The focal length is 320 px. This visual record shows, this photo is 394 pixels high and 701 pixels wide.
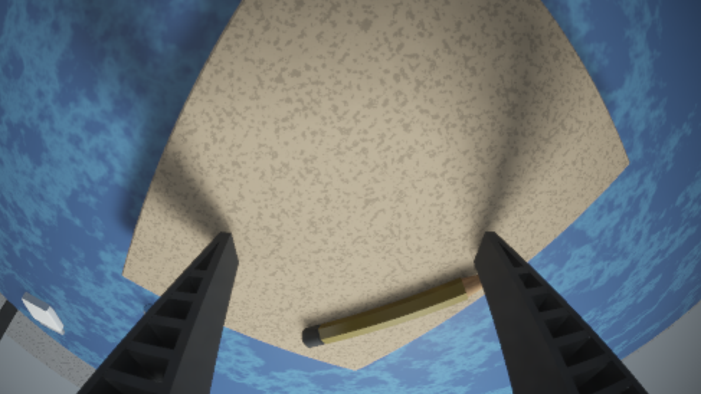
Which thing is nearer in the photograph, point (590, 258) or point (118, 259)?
point (118, 259)

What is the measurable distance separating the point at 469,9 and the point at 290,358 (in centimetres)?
21.9

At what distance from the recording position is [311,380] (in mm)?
224

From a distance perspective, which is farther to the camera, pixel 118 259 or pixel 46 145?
pixel 118 259

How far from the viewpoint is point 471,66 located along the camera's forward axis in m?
0.07

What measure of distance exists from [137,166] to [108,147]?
1.5 centimetres

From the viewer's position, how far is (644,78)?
3.65 inches

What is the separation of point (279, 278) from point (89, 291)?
158 mm

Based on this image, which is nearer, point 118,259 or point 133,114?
point 133,114

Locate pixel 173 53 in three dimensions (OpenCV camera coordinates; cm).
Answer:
(-5.6, -4.6, 8.3)

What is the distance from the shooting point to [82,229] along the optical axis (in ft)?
0.41

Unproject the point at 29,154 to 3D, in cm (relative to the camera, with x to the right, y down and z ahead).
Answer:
(-15.4, -1.9, 9.6)

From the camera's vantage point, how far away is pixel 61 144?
0.10 metres

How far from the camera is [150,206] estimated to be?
0.09 meters

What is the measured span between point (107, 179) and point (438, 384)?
294mm

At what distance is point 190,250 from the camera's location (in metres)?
0.10

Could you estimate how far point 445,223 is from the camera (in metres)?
0.10
